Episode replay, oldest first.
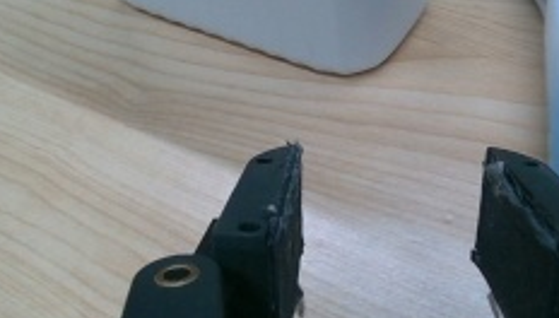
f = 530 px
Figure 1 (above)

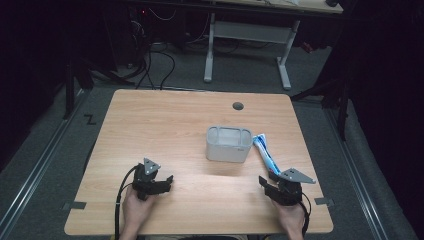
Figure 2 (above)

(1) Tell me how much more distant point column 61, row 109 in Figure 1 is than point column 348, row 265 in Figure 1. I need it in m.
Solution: 0.064
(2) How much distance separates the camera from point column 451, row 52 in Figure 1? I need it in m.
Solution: 0.206
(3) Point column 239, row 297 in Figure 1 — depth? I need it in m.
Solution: 0.077
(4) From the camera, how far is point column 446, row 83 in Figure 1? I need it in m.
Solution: 0.196
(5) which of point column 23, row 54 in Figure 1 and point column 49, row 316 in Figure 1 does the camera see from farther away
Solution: point column 23, row 54 in Figure 1
